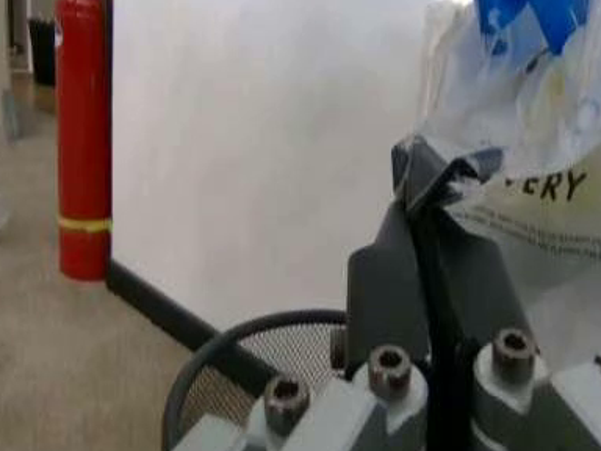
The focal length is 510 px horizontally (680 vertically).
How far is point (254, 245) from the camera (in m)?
0.75
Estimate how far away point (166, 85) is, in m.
0.83
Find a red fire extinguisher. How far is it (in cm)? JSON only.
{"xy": [80, 25], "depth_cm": 92.0}
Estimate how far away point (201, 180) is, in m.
0.81
